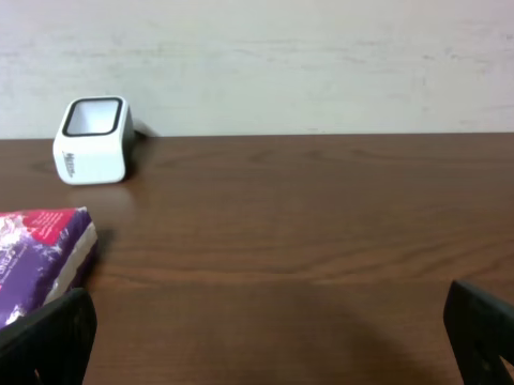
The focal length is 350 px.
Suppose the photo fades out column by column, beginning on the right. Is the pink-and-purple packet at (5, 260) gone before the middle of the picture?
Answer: no
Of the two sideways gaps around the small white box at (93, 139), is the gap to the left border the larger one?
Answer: no
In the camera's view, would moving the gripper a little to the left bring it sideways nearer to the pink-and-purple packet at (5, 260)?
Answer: yes
